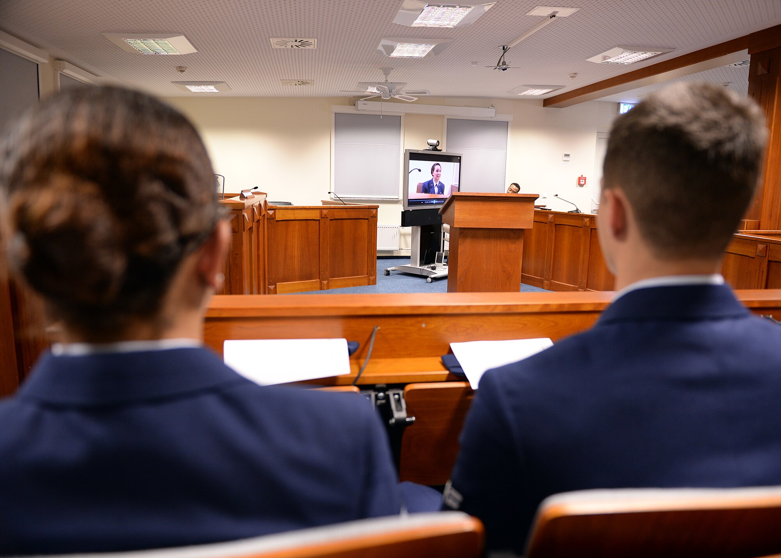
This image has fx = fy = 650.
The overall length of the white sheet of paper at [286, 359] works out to 28 cm.
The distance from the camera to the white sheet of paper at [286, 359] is 144 cm.
